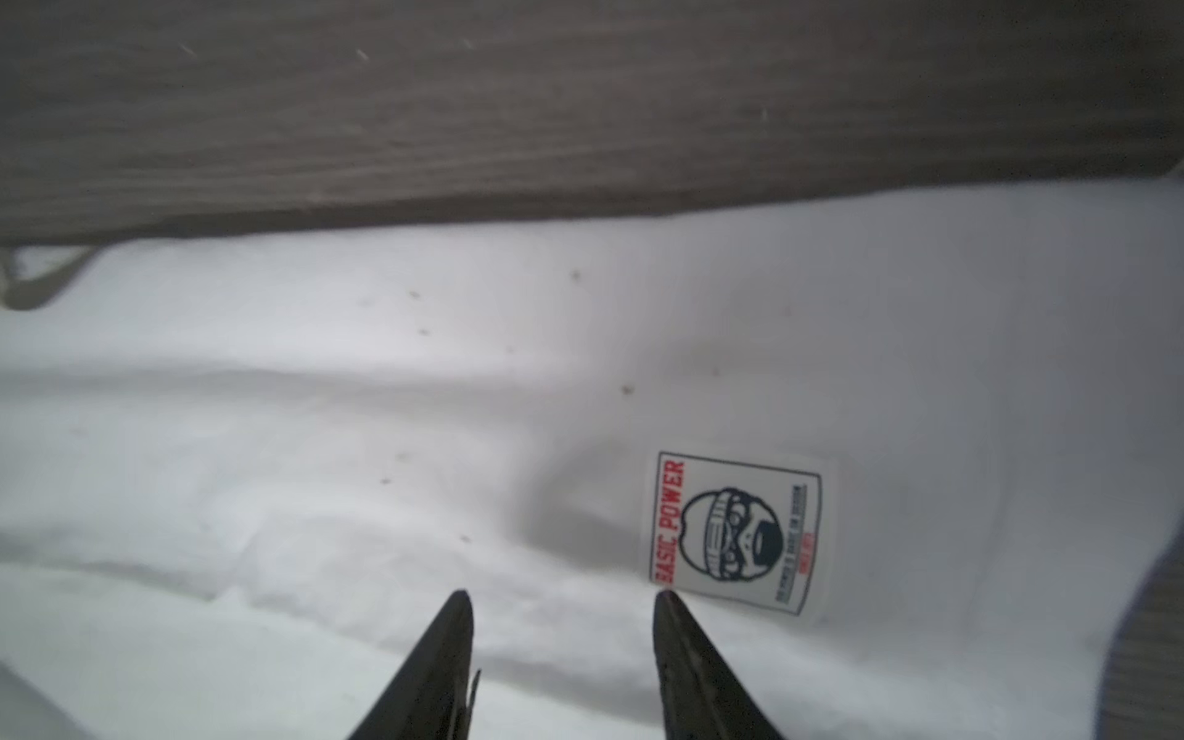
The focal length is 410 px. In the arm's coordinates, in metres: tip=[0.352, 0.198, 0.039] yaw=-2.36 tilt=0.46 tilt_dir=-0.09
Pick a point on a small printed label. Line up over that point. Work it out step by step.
Small printed label: at (737, 532)
Where the gripper would land: (592, 551)
Error right in the image ~ 0.037 m
Error up in the image ~ 0.011 m
Image right, in the arm's axes = (cos(yaw), sin(yaw)) = (cos(-2.36), sin(-2.36)) = (-0.710, -0.704)
Image up, in the arm's axes = (-sin(yaw), cos(yaw)) = (0.704, -0.710)
Move = error right * image right + error up * image up = 0.037 * (-0.710, -0.704) + 0.011 * (0.704, -0.710) = (-0.019, -0.034) m
New position = tip + move = (0.352, 0.198) + (-0.019, -0.034) = (0.333, 0.164) m
Distance to move = sqrt((-0.019)**2 + (-0.034)**2) = 0.039 m
Lined up before the move (within 0.02 m)? 0.039 >= 0.02, so no
